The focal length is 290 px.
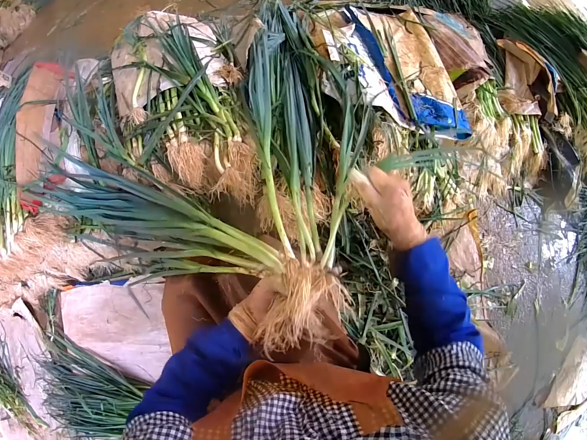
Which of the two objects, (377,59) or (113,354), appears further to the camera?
(113,354)

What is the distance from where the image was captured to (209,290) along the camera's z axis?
548 millimetres

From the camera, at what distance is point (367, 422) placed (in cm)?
23.8

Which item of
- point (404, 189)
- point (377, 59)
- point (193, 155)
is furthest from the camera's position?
point (377, 59)

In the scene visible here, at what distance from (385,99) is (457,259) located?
1.864ft

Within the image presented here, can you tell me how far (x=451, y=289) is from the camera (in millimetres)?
383

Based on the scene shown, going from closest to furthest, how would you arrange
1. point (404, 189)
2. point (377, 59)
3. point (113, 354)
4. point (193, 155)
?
1. point (404, 189)
2. point (193, 155)
3. point (377, 59)
4. point (113, 354)

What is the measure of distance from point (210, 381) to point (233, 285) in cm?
18.8

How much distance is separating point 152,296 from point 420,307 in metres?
0.834

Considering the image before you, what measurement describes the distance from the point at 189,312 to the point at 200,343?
0.128m

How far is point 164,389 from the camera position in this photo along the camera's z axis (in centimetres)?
35.8

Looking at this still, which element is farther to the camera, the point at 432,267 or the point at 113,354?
the point at 113,354

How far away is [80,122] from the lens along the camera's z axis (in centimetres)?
54.1

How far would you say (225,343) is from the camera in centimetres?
41.2

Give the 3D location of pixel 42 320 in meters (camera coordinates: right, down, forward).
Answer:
(-1.099, 0.447, 0.874)

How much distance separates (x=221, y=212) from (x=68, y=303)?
2.621ft

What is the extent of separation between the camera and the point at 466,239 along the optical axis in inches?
33.54

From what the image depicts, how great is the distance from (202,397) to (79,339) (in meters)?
0.854

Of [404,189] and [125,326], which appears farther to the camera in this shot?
[125,326]

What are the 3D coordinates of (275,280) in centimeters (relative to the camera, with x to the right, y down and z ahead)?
(-2.5, 8.7, 41.5)

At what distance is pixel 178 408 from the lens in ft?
1.046

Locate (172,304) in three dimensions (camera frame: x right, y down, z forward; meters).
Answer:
(-0.238, 0.169, 0.528)

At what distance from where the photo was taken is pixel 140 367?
816 mm
